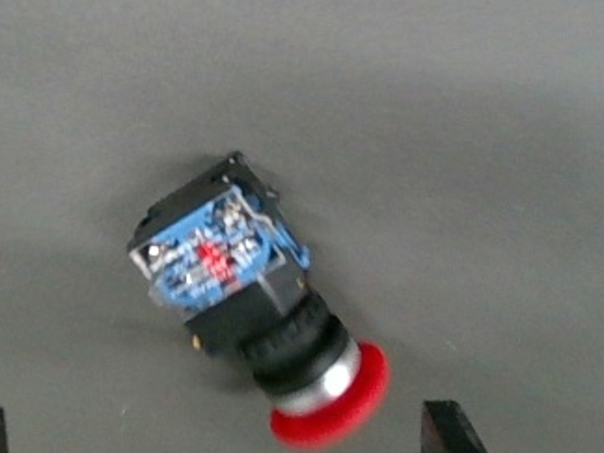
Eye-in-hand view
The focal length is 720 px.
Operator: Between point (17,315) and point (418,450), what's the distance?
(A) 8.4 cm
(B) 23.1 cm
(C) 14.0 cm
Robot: (C)
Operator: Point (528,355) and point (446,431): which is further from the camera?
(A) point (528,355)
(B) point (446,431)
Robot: (A)
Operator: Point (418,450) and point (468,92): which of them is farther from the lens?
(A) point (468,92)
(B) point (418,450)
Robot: (B)
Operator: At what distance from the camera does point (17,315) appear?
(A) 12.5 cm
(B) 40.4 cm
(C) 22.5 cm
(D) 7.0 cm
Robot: (C)
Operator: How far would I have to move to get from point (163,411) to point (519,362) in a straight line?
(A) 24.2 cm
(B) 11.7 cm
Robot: (B)
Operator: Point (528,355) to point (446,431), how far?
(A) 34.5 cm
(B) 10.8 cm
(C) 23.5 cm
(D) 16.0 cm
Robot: (B)
